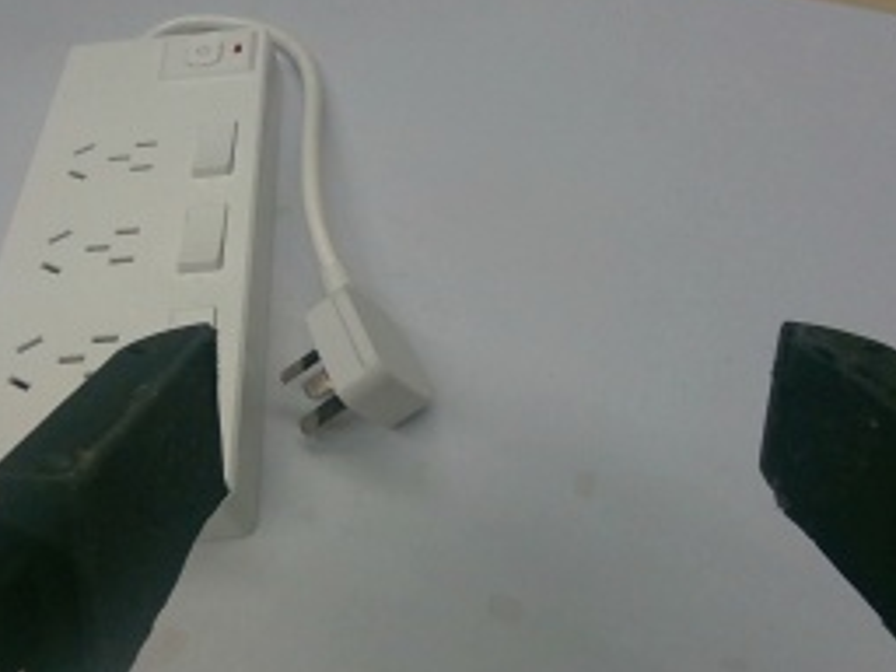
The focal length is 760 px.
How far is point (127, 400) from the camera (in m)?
0.078
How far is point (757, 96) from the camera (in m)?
0.314
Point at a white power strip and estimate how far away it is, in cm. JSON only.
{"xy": [141, 225], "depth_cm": 25.6}
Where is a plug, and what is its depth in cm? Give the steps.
Position in the image: (365, 369)
Opposite edges: (316, 307), (372, 419)
Size in pixels = √((372 - 316)² + (419 - 307)²) = 125 px
True size ≈ 3.6 cm
Depth = focal length · true size / size in pixels = 760 · 3.6 / 125 = 21.9 cm
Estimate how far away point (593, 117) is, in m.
0.312
